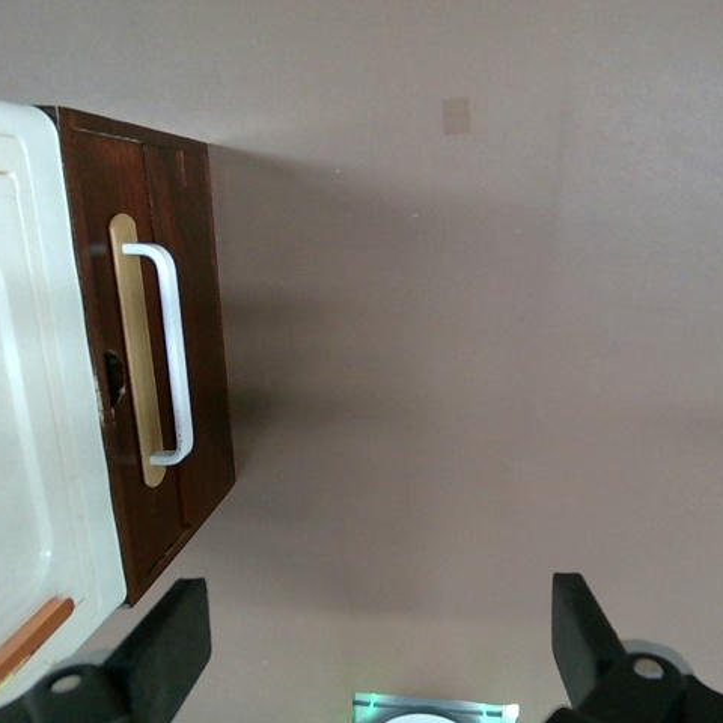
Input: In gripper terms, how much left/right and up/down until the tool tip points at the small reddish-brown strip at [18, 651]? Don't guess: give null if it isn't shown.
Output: Left by 208 millimeters, down by 127 millimeters
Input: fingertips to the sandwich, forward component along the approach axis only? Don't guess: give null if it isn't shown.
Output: null
